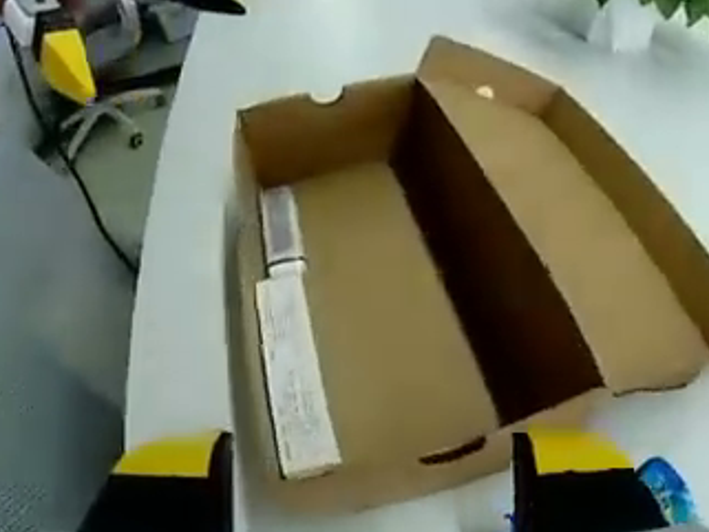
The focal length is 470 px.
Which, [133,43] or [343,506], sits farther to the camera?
[133,43]

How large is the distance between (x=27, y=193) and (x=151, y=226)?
0.432 ft

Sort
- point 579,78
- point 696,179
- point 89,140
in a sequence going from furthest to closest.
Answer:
point 89,140, point 579,78, point 696,179

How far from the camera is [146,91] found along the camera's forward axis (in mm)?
2059

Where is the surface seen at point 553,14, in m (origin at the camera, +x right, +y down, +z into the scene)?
(0.341, -0.429, 0.661)

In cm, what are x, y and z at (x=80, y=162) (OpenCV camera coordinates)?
(-128.0, -45.8, 185.7)

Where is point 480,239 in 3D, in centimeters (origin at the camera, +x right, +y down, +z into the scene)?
(8.2, -1.7, 29.5)

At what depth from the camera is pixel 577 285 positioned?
234 mm

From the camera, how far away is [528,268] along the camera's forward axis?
0.240 metres

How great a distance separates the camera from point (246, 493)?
24.9cm

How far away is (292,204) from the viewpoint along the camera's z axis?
36.1cm

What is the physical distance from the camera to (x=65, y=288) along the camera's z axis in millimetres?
302

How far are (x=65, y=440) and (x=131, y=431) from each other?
0.162ft

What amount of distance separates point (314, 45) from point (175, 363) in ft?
1.654

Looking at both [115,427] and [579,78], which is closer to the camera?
[115,427]

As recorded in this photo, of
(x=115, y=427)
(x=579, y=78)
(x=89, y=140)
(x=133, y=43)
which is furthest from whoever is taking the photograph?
(x=89, y=140)

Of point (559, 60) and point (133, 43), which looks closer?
point (559, 60)

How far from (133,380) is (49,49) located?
226 millimetres

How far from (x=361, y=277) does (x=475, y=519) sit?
0.188 m

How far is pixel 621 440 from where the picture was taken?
241 mm

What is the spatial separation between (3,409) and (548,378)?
322mm

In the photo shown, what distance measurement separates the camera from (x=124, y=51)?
5.504 ft

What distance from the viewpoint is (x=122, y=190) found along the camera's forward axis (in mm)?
1699
